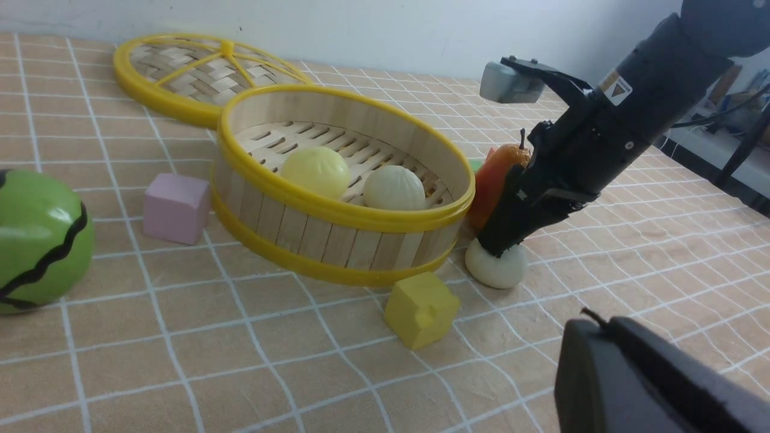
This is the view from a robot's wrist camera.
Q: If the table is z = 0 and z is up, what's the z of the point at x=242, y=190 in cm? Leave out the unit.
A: 3.9
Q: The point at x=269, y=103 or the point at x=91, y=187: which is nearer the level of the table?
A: point at x=91, y=187
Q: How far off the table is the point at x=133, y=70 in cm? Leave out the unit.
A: 1.9
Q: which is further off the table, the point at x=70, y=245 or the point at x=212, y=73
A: point at x=70, y=245
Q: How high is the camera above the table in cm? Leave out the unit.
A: 25.1
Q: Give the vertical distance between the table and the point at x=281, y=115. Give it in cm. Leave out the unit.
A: 3.5
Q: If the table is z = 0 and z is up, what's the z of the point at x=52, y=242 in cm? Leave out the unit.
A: 5.5
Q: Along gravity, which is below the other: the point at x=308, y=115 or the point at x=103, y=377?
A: point at x=103, y=377
